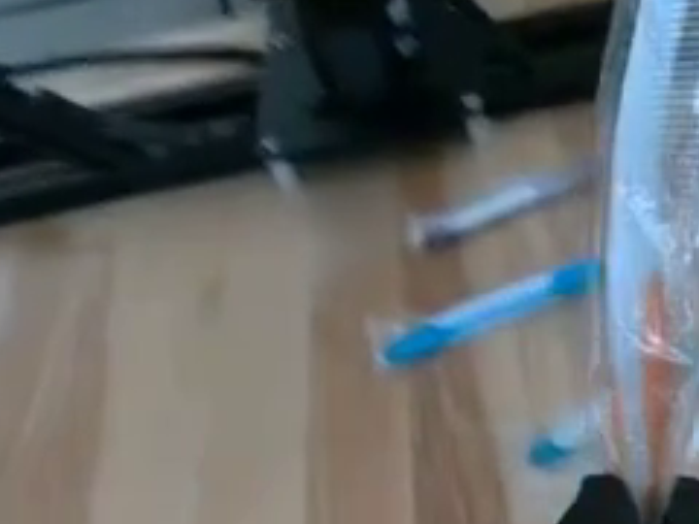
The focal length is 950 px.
The estimated depth of the spot at pixel (190, 490) from the camera is 15 inches.
Out of the spot at pixel (394, 181) and the spot at pixel (394, 499), the one further from the camera is the spot at pixel (394, 181).
Seen from the camera, the spot at pixel (141, 406) lies at a depth of 17 inches.
Seen from the camera, the spot at pixel (211, 359) lies at a depth of 17 inches.
